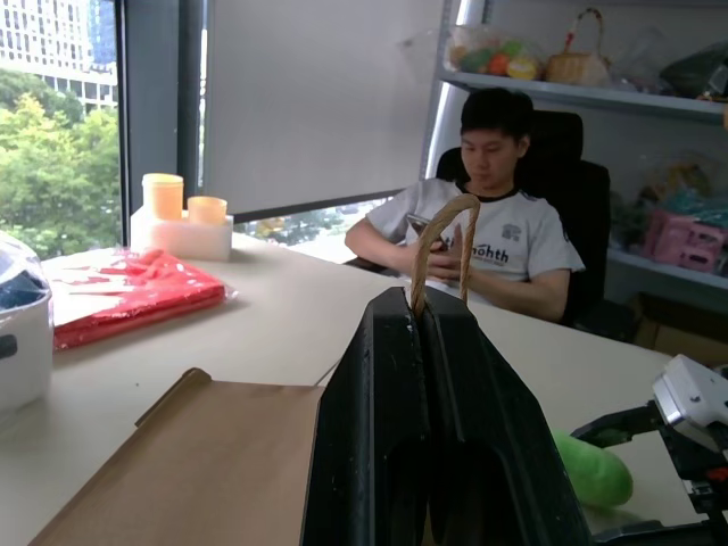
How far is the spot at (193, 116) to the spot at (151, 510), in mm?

About 973 mm apart.

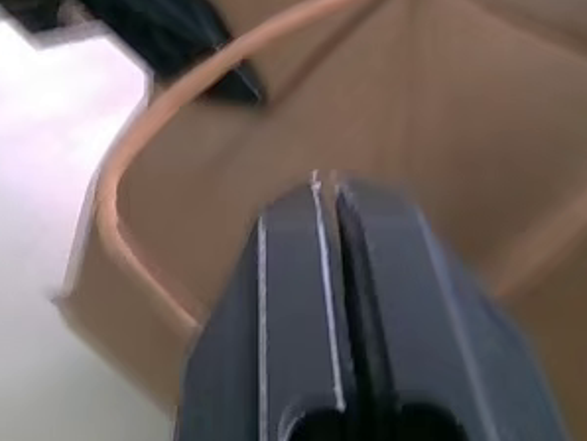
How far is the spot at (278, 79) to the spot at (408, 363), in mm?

About 127 mm apart.

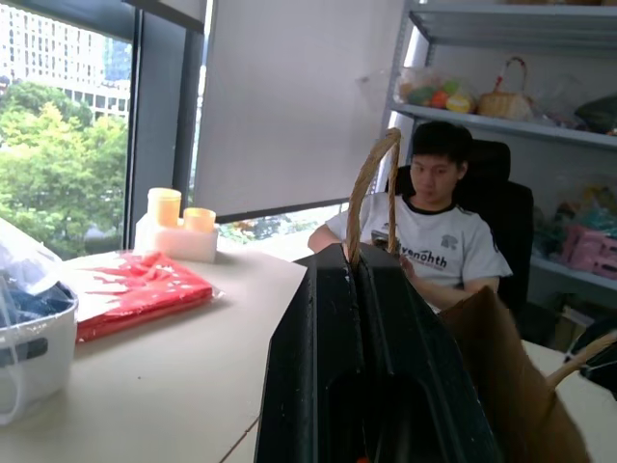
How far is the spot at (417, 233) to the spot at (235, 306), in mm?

About 745 mm apart.

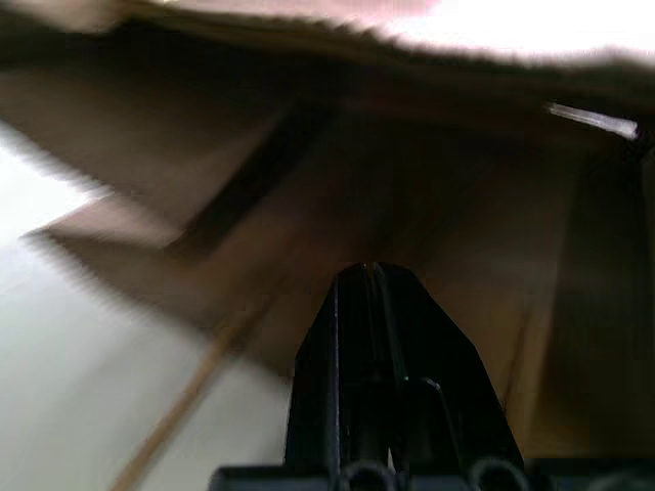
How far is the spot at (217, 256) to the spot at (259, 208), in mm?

About 27 mm apart.

